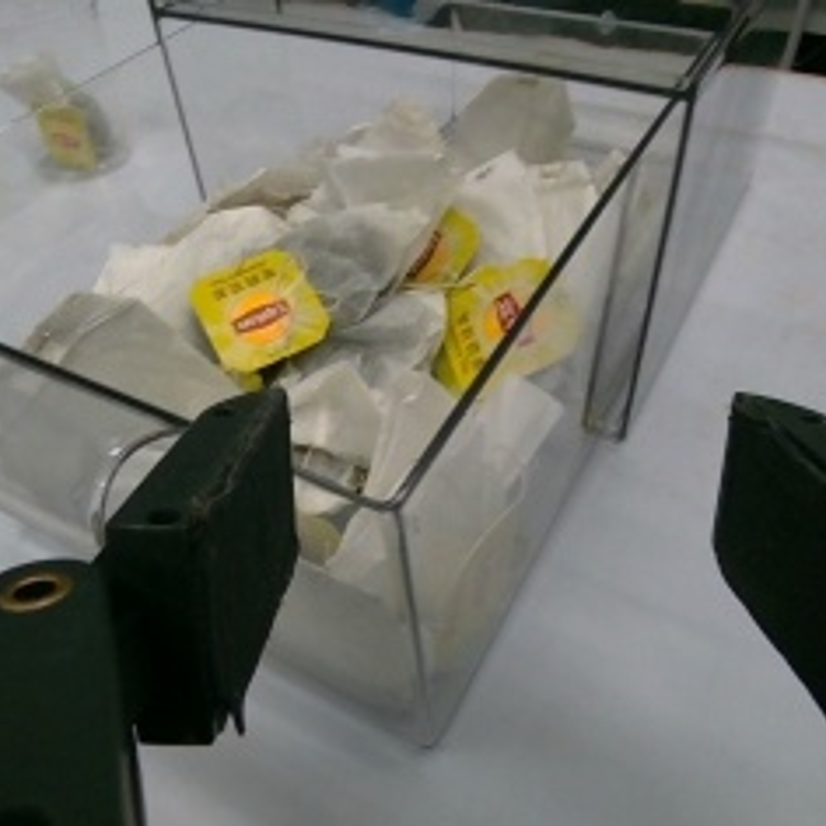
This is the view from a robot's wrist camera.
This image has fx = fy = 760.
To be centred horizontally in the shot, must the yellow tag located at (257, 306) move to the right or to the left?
right

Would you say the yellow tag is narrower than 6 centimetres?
yep

